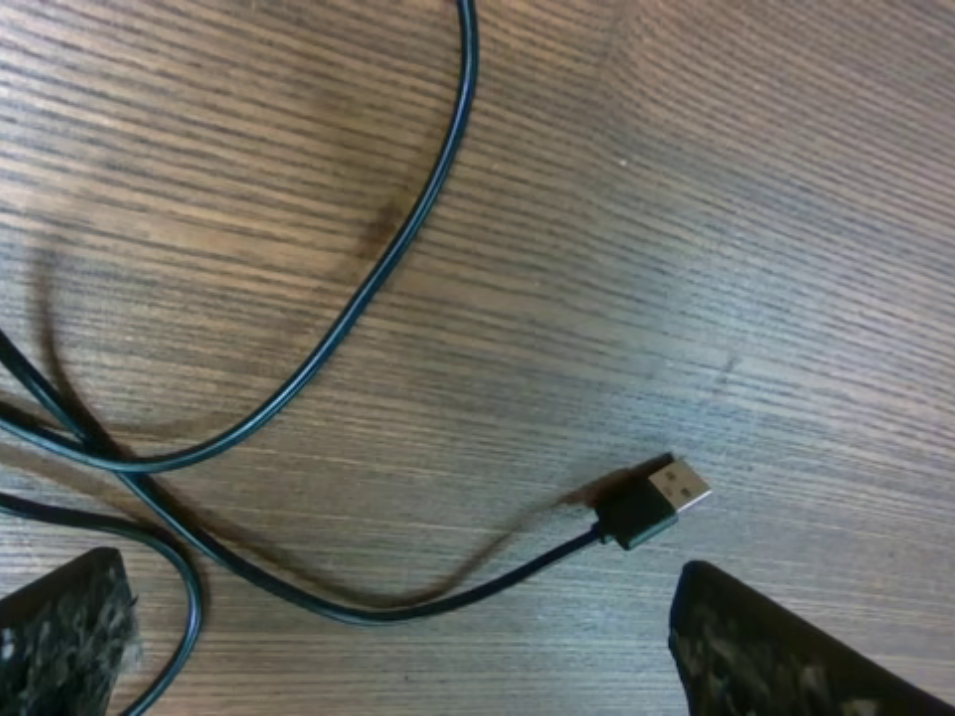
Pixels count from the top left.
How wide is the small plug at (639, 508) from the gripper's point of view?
1.5 centimetres

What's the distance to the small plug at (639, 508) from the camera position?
16.9 centimetres

